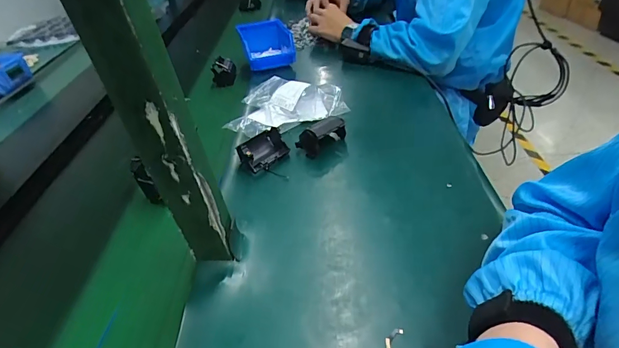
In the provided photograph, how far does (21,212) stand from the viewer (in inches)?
20.82

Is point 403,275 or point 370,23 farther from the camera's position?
point 370,23

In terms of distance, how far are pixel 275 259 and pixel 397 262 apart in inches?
5.32

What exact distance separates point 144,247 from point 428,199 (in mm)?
360

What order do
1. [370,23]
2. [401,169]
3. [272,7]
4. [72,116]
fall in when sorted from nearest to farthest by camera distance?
[401,169] < [72,116] < [370,23] < [272,7]

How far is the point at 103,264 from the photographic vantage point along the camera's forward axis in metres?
0.47

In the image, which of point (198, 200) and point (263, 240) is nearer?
point (198, 200)

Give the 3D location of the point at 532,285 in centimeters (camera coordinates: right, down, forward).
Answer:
(14.7, 7.4, 24.8)

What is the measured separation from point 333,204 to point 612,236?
0.972 feet

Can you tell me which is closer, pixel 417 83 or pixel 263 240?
pixel 263 240

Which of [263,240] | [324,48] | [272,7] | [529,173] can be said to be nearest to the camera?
[263,240]

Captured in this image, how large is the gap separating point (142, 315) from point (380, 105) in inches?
23.65

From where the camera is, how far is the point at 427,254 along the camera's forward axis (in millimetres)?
411

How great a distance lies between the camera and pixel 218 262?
41.6 cm

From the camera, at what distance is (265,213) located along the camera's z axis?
18.86 inches

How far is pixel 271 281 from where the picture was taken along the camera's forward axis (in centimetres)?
40.1

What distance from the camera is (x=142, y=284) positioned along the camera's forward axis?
17.25 inches

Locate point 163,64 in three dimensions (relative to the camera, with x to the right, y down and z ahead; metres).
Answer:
(-0.115, -0.087, 0.296)

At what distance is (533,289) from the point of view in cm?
24.6

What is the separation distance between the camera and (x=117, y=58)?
0.895ft

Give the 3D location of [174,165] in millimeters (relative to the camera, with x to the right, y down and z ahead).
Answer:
(-120, -7, 332)

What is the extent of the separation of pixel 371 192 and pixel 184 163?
0.26m

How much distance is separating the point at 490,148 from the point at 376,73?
87.9 centimetres
